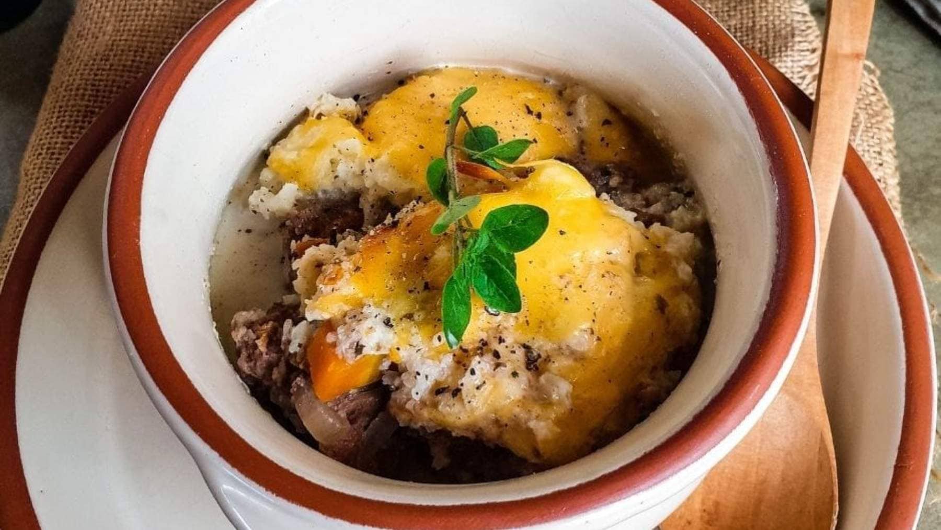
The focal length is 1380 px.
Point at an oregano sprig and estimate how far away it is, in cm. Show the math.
Pixel: (491, 235)
Opposite edges: (459, 342), (474, 87)
Span in pixels = √((474 - 459)² + (342 - 87)²) = 255 px
Physical span ≈ 5.4 cm
Distance = focal length · physical span / span in pixels = 1380 · 5.4 / 255 = 29.2 cm
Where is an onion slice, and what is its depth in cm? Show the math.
Pixel: (319, 416)
Opposite edges: (294, 388), (341, 440)
Span in pixels = √((341 - 294)² + (440 - 388)²) = 70 px
Physical span ≈ 1.6 cm
Distance = focal length · physical span / span in pixels = 1380 · 1.6 / 70 = 31.5 cm
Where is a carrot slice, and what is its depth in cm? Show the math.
Pixel: (337, 366)
Opposite edges: (307, 347), (367, 384)
Span in pixels = √((367 - 307)² + (384 - 347)²) = 70 px
Physical span ≈ 1.6 cm
Distance = focal length · physical span / span in pixels = 1380 · 1.6 / 70 = 31.5 cm
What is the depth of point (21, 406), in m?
0.34
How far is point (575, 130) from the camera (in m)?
0.35
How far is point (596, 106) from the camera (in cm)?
35.7
